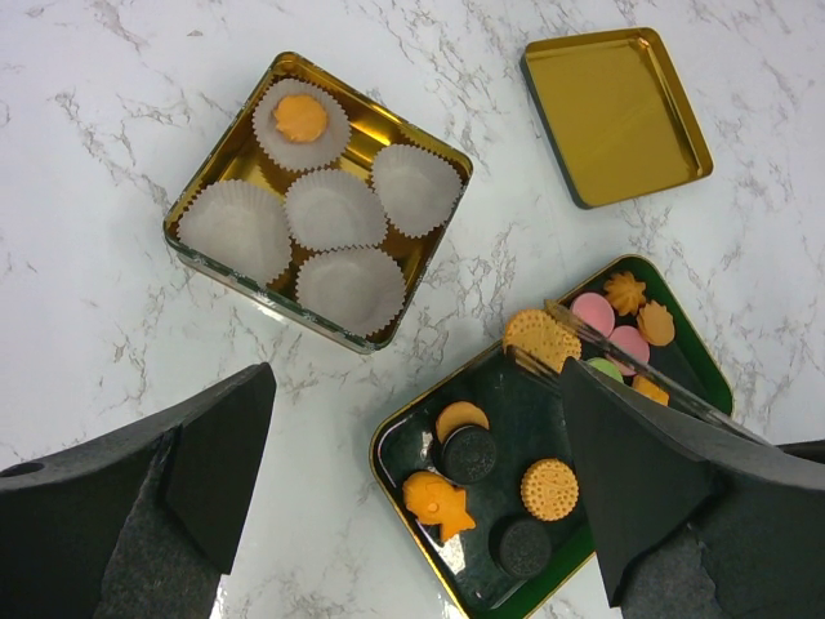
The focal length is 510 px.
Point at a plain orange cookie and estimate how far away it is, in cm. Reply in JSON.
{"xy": [299, 116], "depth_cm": 38.9}
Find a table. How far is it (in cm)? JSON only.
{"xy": [105, 324], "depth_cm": 35.3}
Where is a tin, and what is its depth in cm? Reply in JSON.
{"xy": [370, 125], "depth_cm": 40.6}
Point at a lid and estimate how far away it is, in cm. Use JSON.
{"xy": [618, 116], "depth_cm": 51.7}
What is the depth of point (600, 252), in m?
0.48
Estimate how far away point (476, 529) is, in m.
0.39
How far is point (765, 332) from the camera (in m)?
0.52
